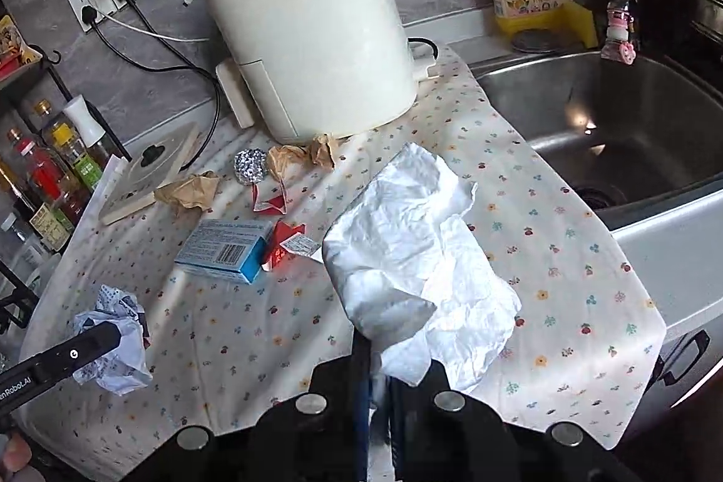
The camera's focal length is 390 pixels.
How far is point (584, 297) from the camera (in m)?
0.228
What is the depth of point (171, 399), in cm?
27.4
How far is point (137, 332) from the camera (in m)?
0.217
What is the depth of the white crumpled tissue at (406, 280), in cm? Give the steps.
Physical span ≈ 5.2 cm
Opposite edges: (343, 306), (482, 250)
Span in the image = sqrt((482 - 343)^2 + (306 - 250)^2) = 150 px
Depth = focal length * physical span / span in the image = 390 * 5.2 / 150 = 13.5 cm
